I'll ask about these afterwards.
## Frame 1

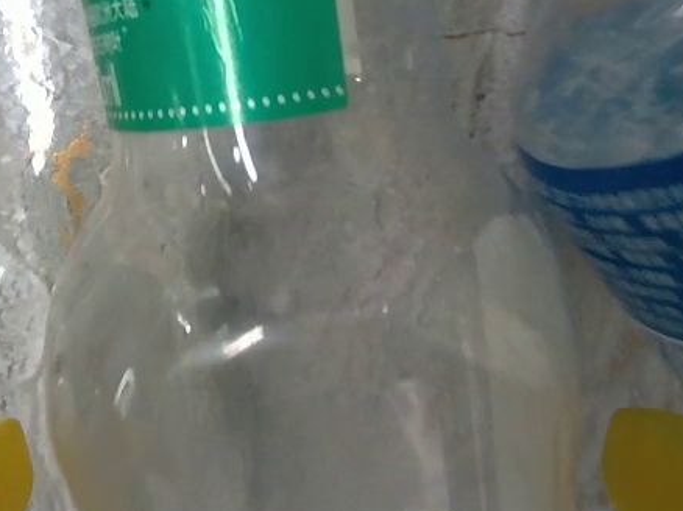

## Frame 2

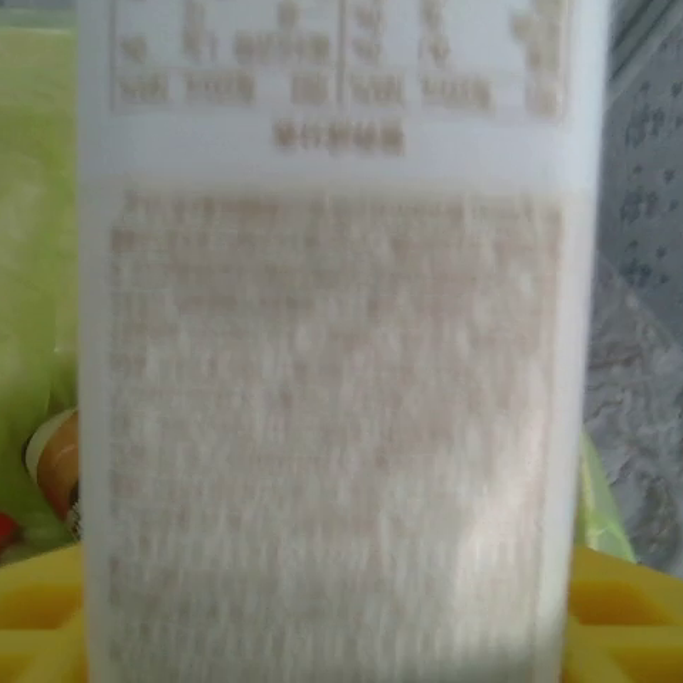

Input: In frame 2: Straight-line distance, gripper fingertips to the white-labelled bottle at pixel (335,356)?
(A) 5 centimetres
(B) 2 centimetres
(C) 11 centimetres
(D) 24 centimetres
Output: (A) 5 centimetres
